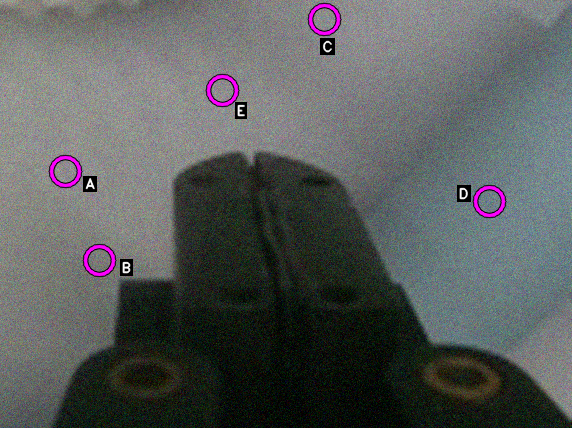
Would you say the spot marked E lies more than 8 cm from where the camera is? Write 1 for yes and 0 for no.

1

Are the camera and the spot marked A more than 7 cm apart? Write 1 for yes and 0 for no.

1

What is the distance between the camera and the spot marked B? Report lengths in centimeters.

Around 13.3 cm

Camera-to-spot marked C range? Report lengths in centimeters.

Around 14.4 cm

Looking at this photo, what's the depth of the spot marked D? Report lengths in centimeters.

Around 13.0 cm

